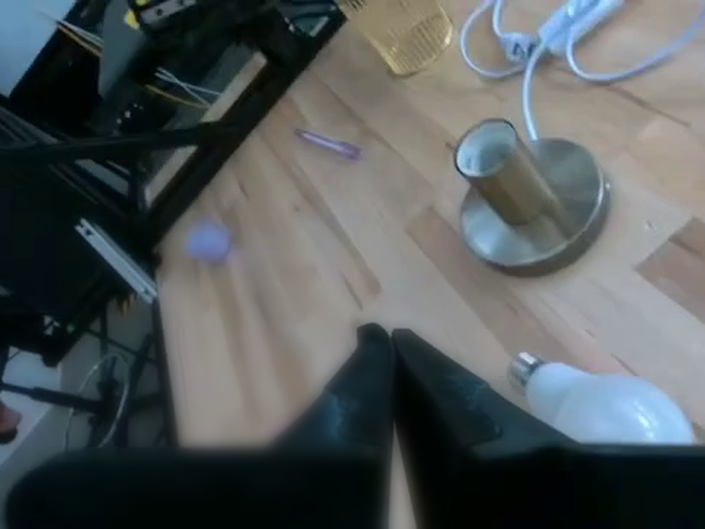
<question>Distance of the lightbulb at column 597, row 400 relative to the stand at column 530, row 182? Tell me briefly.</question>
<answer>About 12.8cm apart.</answer>
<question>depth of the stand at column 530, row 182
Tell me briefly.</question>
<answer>Somewhere near 28.5cm.</answer>
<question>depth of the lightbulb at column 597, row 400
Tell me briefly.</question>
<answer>Looks like 22.4cm.</answer>
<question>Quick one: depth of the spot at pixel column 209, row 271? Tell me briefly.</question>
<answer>Maybe 59.4cm.</answer>
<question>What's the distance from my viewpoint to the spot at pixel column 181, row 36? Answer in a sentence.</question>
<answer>The spot at pixel column 181, row 36 sits about 43.7cm away.</answer>
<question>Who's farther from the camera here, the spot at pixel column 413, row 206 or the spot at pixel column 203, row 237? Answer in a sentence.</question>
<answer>The spot at pixel column 203, row 237 is deeper.</answer>
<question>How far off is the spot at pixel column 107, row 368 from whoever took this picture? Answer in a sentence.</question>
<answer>I'd say 205.9cm.</answer>
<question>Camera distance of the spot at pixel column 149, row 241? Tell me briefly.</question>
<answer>Estimated at 72.3cm.</answer>
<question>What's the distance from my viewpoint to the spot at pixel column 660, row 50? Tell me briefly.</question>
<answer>Looks like 32.6cm.</answer>
